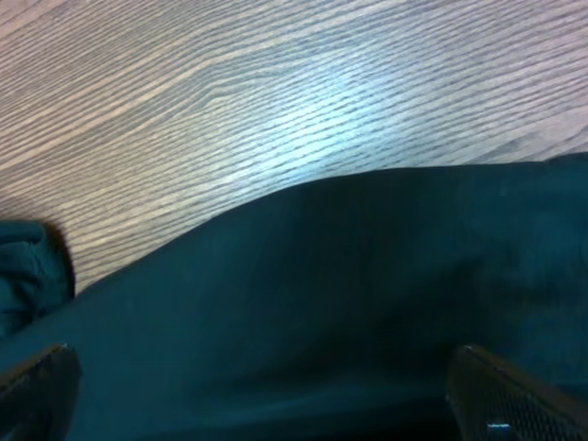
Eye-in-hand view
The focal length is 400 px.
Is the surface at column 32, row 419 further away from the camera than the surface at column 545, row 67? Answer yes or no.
No
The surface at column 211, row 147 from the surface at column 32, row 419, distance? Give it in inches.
Around 7 inches
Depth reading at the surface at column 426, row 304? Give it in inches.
Around 9 inches
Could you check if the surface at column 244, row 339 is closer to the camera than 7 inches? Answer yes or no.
No
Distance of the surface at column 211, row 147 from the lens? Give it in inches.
Around 10 inches
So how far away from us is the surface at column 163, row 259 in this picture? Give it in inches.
Around 9 inches
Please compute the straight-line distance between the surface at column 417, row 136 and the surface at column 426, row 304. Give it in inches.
Around 4 inches
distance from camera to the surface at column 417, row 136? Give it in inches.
Around 9 inches
